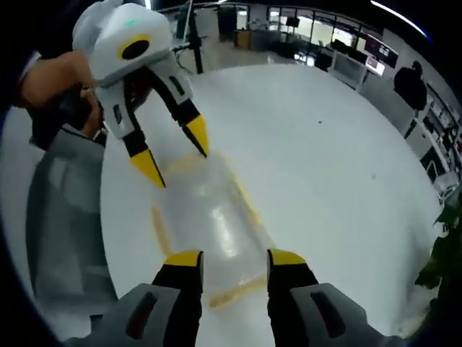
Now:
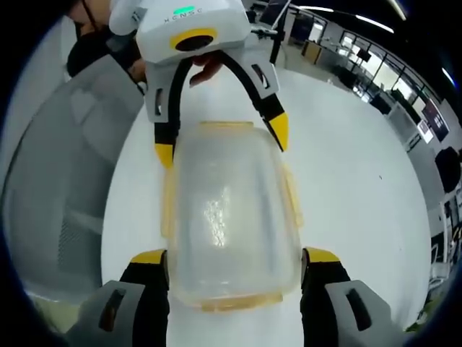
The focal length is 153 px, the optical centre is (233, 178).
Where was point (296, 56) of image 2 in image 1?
[230, 50]
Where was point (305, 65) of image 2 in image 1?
[241, 55]
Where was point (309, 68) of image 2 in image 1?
[245, 56]
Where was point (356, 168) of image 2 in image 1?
[286, 125]
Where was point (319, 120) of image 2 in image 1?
[241, 103]
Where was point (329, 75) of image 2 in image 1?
[267, 54]
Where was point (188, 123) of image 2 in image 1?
hidden
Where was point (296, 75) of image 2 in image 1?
[218, 73]
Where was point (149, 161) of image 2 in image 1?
[119, 190]
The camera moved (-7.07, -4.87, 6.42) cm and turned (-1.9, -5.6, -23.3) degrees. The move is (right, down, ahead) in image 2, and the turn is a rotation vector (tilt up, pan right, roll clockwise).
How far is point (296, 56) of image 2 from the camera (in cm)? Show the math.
Same point in image 1: (230, 50)
Lens distortion: too large to triangulate
Depth: about 316.8 cm
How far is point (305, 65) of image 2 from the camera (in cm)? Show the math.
Same point in image 1: (241, 55)
Lens distortion: too large to triangulate
Depth: about 280.6 cm
